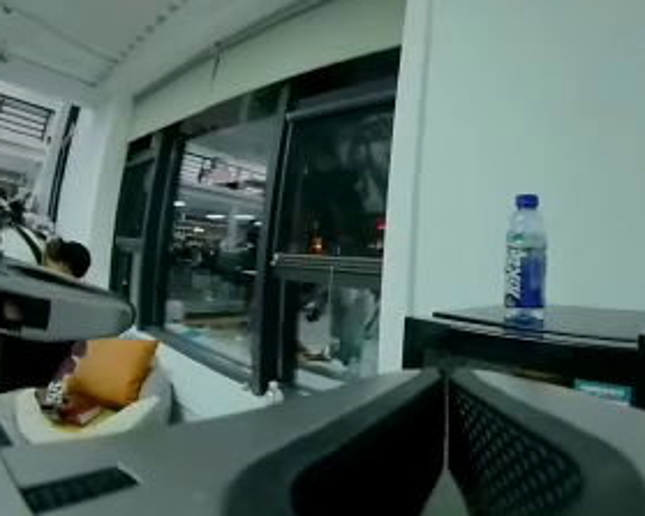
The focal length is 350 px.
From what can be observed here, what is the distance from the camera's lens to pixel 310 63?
176.1 cm

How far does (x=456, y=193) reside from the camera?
93.0 cm

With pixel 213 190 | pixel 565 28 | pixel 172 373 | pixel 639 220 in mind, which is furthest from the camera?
pixel 213 190

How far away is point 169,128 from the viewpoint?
3.097m

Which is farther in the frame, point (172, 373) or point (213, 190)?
point (213, 190)

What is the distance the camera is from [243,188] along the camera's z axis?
7.531ft

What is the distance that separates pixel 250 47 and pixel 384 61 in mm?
1210

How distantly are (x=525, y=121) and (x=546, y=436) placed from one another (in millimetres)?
963

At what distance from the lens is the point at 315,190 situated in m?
1.772

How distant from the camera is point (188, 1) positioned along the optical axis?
97.17 inches

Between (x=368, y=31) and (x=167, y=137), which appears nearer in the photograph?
(x=368, y=31)

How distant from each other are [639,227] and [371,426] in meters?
0.857

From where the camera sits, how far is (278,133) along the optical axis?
191.2 centimetres

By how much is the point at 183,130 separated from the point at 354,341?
2399 millimetres

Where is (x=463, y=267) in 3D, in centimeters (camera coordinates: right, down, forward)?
(38.0, 3.3, 90.7)

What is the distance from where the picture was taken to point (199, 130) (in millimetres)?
2862

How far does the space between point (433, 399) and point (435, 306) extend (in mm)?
914

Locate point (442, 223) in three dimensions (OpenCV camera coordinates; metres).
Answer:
(0.340, -0.096, 0.959)

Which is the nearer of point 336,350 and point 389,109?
point 389,109

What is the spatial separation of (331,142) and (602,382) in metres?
1.614

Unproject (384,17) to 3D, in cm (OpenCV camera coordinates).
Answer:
(22.8, -115.2, 143.7)

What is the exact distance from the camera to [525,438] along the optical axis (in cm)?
6.8

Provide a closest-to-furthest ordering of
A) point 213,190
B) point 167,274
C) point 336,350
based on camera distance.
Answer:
point 336,350 → point 213,190 → point 167,274
